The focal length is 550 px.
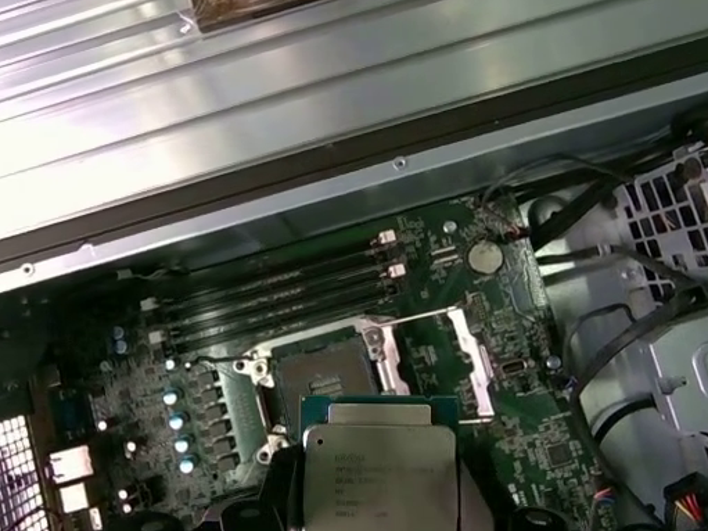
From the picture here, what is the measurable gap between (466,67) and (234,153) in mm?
162

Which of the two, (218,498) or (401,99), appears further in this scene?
(401,99)

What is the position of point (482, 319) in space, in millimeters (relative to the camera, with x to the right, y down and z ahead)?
(77, 32, 337)

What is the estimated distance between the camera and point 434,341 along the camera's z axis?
1.100 feet

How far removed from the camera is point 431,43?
363 mm

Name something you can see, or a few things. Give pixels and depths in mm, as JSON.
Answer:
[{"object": "board", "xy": [160, 393], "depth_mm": 332}, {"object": "cpu", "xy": [378, 497], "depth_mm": 150}]

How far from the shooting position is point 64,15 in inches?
14.51

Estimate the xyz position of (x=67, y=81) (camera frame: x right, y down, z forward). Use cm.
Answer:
(-19.9, -12.8, 36.5)

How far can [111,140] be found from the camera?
0.361 meters

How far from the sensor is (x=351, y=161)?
0.629 ft

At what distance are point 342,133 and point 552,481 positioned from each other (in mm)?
247

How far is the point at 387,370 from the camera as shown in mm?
325

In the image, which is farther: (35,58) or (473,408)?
(35,58)

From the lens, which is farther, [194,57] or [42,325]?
[194,57]

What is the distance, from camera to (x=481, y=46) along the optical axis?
1.186 ft

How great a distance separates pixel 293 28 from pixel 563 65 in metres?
0.179

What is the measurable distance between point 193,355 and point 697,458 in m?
0.310

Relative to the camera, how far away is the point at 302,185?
7.54 inches
